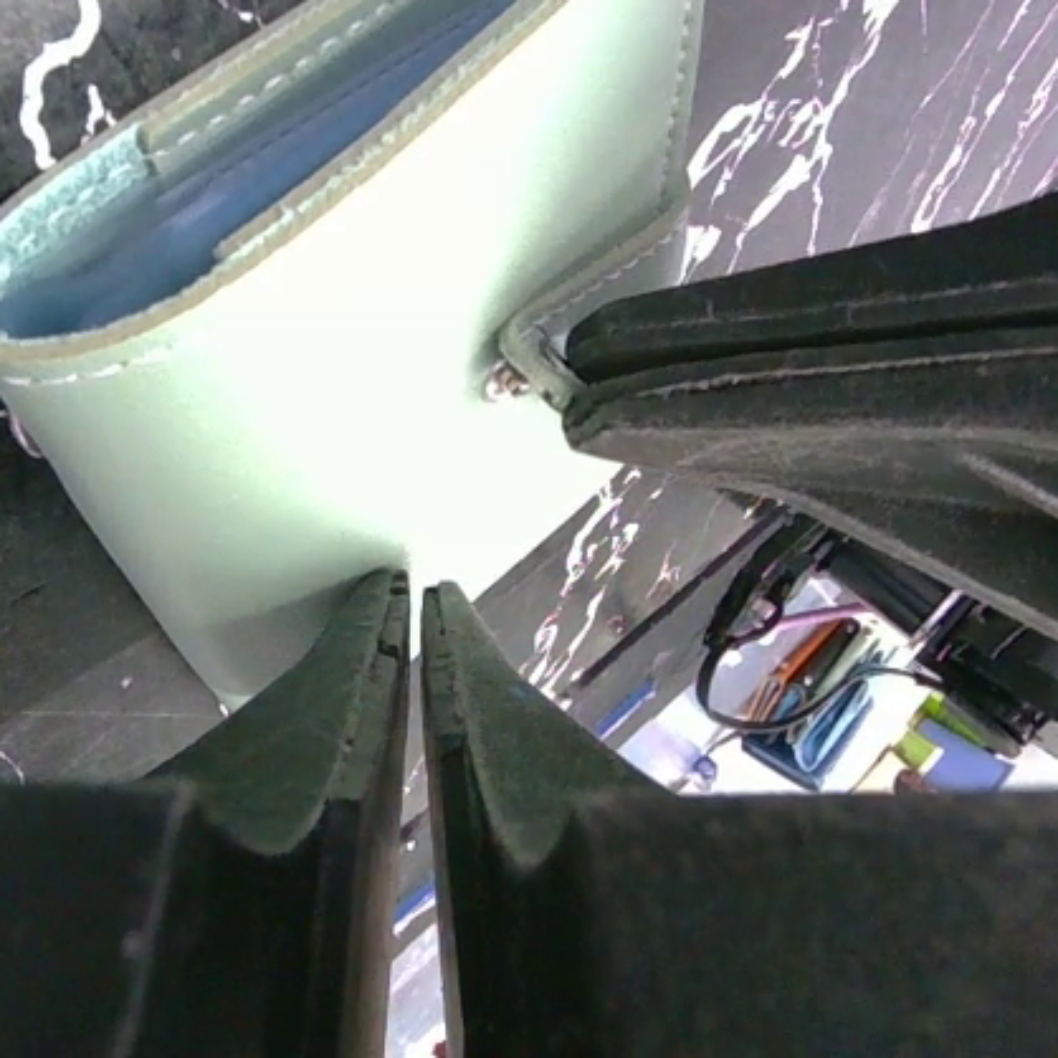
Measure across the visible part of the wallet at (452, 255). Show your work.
Actual span: about 7.6 cm
Opposite edges: (75, 502), (687, 103)
Span in pixels = sqrt((687 - 75)^2 + (502 - 103)^2) = 731 px
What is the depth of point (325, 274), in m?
0.091
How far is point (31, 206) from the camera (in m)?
0.082
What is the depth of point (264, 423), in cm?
10.0
